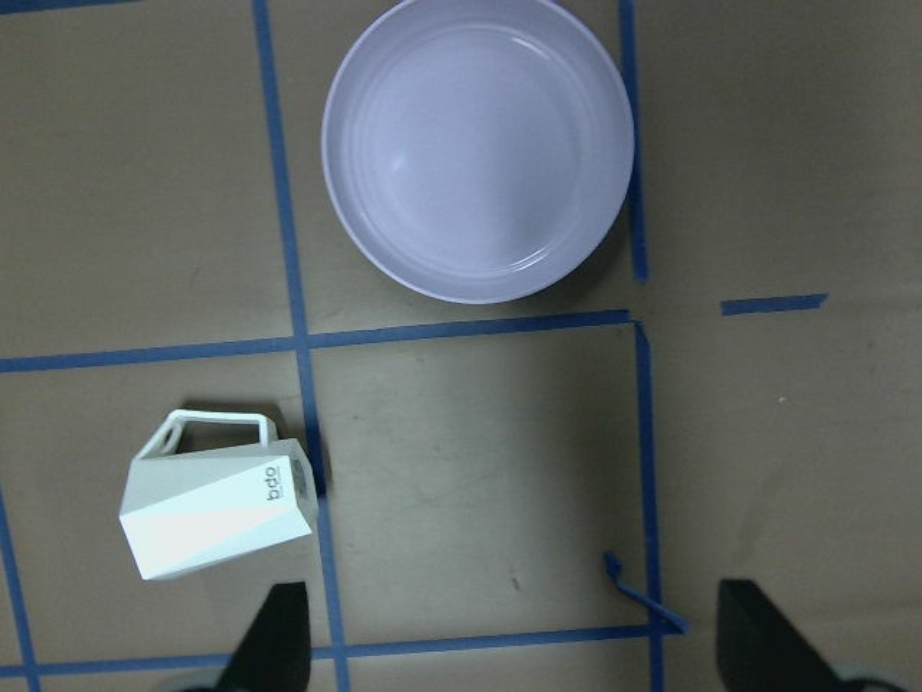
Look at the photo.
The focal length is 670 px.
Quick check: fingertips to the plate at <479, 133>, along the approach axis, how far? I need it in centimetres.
30.3 centimetres
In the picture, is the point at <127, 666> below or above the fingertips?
below
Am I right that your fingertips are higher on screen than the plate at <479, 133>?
no
